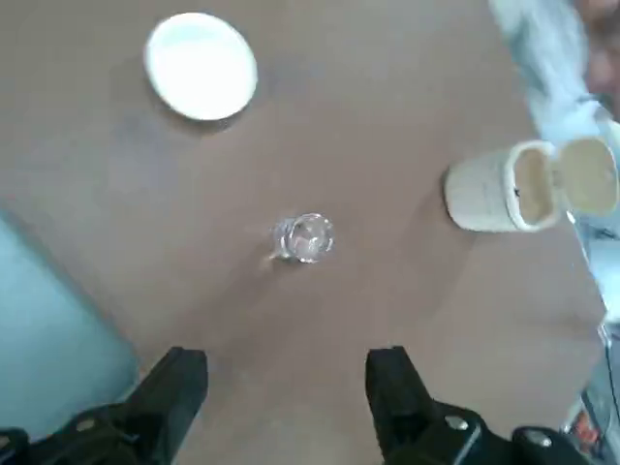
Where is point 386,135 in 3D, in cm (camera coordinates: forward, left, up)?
(59.7, -11.6, 16.2)

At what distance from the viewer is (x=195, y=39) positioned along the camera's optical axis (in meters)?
0.44

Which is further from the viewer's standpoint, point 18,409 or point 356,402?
point 356,402

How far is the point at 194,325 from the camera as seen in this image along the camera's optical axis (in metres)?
0.46

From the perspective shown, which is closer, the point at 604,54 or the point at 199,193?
the point at 199,193

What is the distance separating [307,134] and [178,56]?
19.0 centimetres

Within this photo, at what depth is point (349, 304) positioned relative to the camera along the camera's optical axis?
56.3 cm

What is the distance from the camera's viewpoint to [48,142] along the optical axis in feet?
1.29

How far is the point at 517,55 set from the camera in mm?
969

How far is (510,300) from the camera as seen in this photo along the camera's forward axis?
73.4 cm

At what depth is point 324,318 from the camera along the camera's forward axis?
1.779 ft

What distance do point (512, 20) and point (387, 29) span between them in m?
0.56

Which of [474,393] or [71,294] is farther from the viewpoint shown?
[474,393]

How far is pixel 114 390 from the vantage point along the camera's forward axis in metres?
0.41

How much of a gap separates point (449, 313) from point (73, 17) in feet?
2.21

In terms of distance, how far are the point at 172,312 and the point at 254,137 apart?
0.24 metres

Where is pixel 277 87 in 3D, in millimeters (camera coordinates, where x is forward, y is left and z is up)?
(513, 49, 204)

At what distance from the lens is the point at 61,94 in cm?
39.8

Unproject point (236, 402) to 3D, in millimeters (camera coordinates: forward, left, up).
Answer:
(482, 98, -215)

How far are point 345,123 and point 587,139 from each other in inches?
13.16

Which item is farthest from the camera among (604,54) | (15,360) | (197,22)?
(604,54)

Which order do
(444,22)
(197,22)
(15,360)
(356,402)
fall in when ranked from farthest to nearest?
1. (444,22)
2. (356,402)
3. (197,22)
4. (15,360)

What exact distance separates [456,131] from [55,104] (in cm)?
60.1
